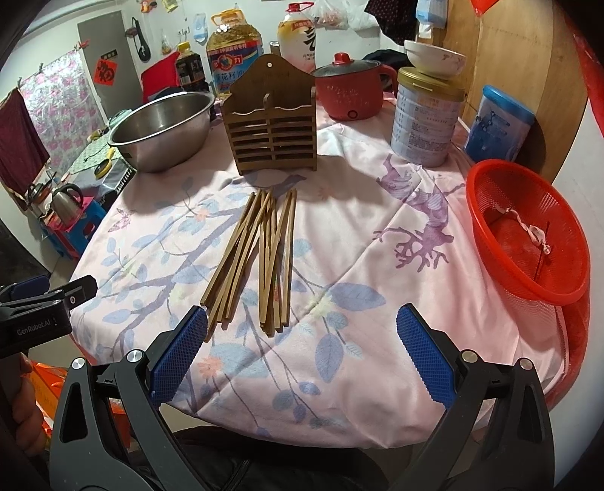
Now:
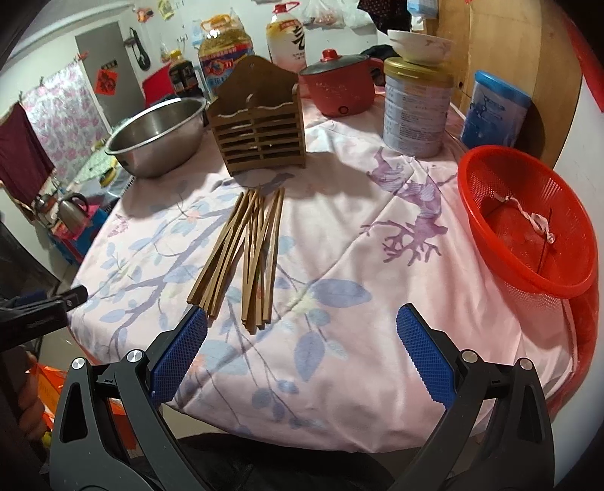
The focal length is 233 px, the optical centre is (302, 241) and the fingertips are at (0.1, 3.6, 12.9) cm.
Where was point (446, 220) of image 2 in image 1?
[452, 228]
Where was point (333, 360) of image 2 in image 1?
[351, 361]
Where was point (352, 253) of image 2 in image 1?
[366, 258]
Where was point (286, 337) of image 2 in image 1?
[306, 339]
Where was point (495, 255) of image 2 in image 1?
[499, 264]
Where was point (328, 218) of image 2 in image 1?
[342, 223]
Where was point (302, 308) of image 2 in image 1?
[320, 311]
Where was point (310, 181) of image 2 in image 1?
[321, 184]
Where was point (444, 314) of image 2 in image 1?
[450, 318]
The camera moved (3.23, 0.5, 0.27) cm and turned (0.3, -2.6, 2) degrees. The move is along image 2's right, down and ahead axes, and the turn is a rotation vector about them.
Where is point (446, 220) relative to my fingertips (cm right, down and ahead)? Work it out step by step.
Same point in image 1: (452, 228)
Lens distortion: too large to triangulate
Depth ≈ 28.3 cm
Right of the camera ≈ 20.3 cm
Down from the camera ≈ -3.0 cm
Offset = (right, down, depth) − fingertips = (20.3, -3.0, 28.3) − (0.1, 3.6, 12.9) = (20.2, -6.6, 15.4) cm
Between the fingers? no
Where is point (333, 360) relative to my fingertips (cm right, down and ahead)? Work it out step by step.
Same point in image 1: (351, 361)
Lens distortion: too large to triangulate
Depth ≈ 19.7 cm
Right of the camera ≈ 2.9 cm
Down from the camera ≈ 11.2 cm
Offset = (right, down, depth) − fingertips = (2.9, 11.2, 19.7) − (0.1, 3.6, 12.9) = (2.8, 7.6, 6.8) cm
Between the fingers? no
